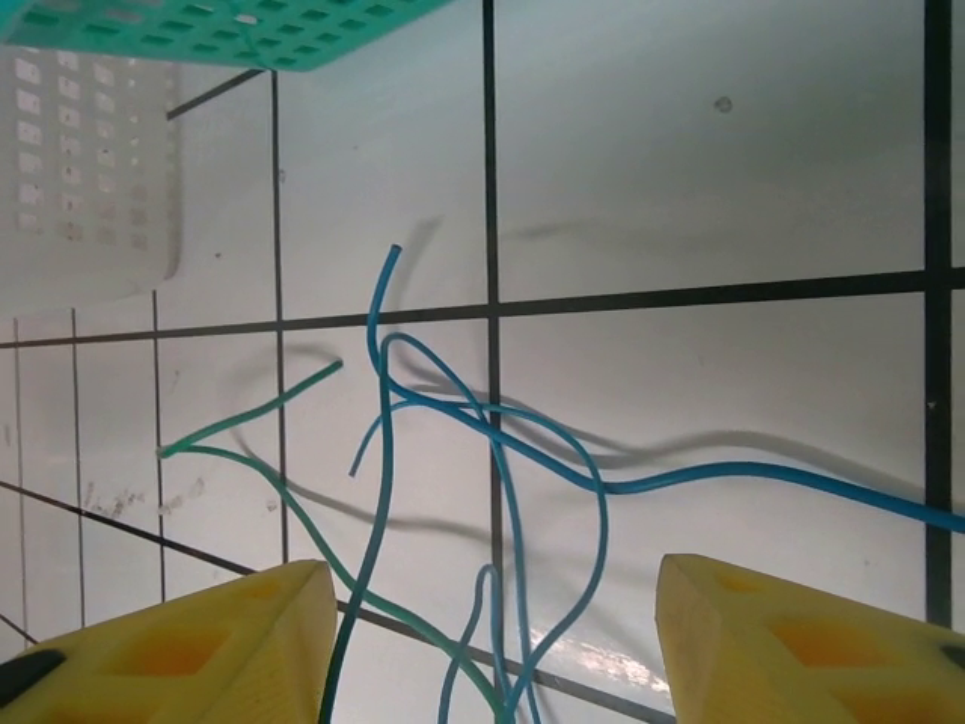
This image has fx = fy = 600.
> What lateral offset separates the teal basket at (x=249, y=33) from the gripper's fingertips?
left: 2.6 in
> What lateral offset separates the white basket at (x=88, y=225) from the gripper's fingertips?
left: 6.0 in
> How far ahead of your fingertips is the teal basket at (x=249, y=33), counting only the way the gripper faces?
~4.6 in
